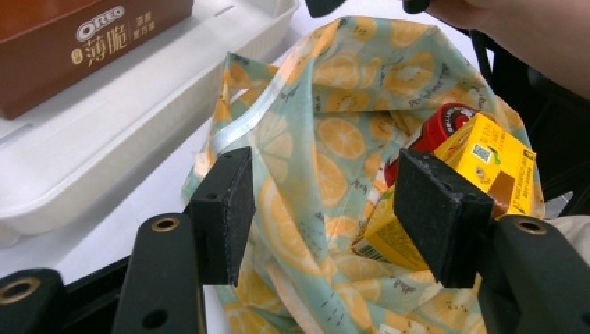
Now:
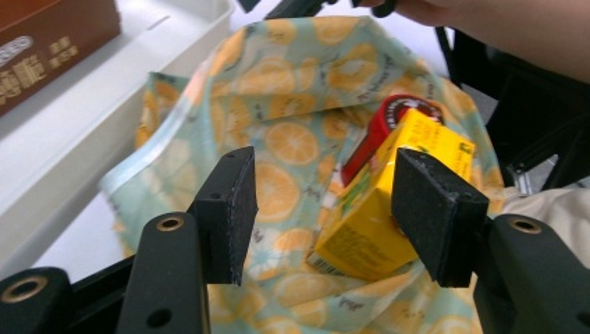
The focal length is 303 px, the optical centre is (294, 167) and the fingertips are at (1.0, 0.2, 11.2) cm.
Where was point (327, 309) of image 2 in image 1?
[382, 288]
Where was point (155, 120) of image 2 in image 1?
[230, 96]
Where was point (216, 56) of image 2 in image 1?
[315, 41]
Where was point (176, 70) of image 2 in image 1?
[244, 54]
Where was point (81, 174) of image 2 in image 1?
[161, 133]
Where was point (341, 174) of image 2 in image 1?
[385, 173]
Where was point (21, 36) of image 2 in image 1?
[118, 6]
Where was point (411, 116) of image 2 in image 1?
[479, 120]
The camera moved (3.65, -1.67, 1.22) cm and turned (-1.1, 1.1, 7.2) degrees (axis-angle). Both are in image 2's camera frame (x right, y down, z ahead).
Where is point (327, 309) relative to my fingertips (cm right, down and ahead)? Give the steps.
In image 1: (382, 288)
Lens distortion: small
Without the rotation = (382, 288) rotated by (1.1, -1.1, -7.2) degrees = (389, 269)
Shift in x = 389 - 327 = 62 px
Pixels from centre = 389 - 294 = 95 px
Depth = (focal length × move right - pixels from centre × move ahead) / shift = (303 × 3.65 - 95 × 1.22) / 62 = (1105.95 - 115.9) / 62 = 990.05 / 62 = 16.0 cm
Right of the camera = (x - centre x) × depth / focal length = (327 - 294) × 16.0 / 303 = 1.7 cm
Down from the camera = (y - centre y) × depth / focal length = (309 - 167) × 16.0 / 303 = 7.5 cm
Offset = (right, down, depth) - fingertips = (1.7, 7.5, 16.0) - (1.0, 0.2, 11.2) = (0.7, 7.3, 4.8) cm
If I closed now, would that point be between the fingertips? no
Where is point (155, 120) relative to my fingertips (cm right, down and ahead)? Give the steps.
In image 1: (230, 96)
Lens distortion: small
Without the rotation = (230, 96) rotated by (1.1, -1.1, -7.2) degrees = (215, 99)
Shift in x = 215 - 155 = 60 px
Pixels from centre = 215 - 294 = -79 px
Depth = (focal length × move right - pixels from centre × move ahead) / shift = (303 × 3.65 - (-79) × 1.22) / 60 = (1105.95 - (-96.38)) / 60 = 1202.33 / 60 = 20.0 cm
Right of the camera = (x - centre x) × depth / focal length = (155 - 294) × 20.0 / 303 = -9.2 cm
Down from the camera = (y - centre y) × depth / focal length = (120 - 167) × 20.0 / 303 = -3.1 cm
Offset = (right, down, depth) - fingertips = (-9.2, -3.1, 20.0) - (1.0, 0.2, 11.2) = (-10.2, -3.3, 8.8) cm
If I closed now, would that point be between the fingertips? no
